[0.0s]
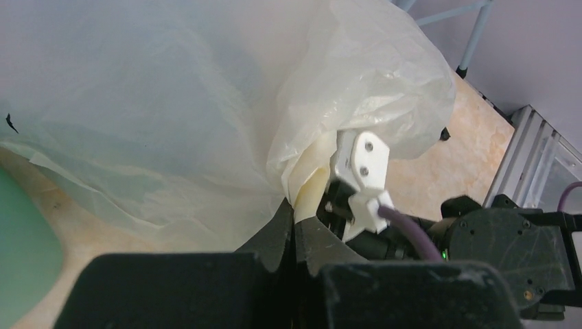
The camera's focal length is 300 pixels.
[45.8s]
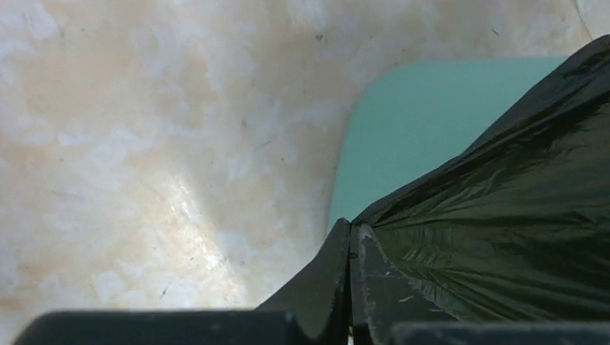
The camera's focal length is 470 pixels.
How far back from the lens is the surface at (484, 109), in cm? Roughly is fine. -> ~31 cm
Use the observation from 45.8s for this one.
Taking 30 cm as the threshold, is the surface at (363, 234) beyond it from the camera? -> no
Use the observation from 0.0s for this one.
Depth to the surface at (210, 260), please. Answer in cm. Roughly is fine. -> ~3 cm
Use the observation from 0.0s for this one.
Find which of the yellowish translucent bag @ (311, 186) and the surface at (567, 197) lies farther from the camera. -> the surface at (567, 197)
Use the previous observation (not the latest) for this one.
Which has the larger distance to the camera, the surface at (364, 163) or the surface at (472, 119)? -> the surface at (472, 119)
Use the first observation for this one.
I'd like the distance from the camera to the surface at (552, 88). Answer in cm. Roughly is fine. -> ~52 cm
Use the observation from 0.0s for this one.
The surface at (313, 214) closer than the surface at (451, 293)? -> no
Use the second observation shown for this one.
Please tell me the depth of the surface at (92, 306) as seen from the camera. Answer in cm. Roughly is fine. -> ~25 cm
